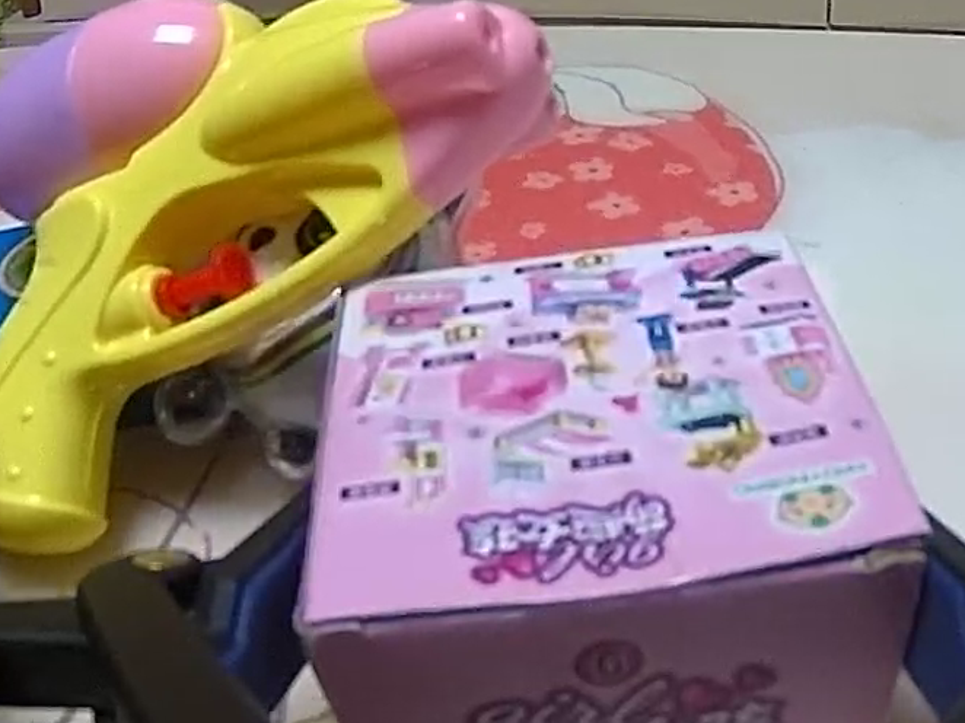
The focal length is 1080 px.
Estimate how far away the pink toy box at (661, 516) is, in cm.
10.7
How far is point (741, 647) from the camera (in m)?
0.101
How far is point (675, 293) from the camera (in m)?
0.129
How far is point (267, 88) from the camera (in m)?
0.158
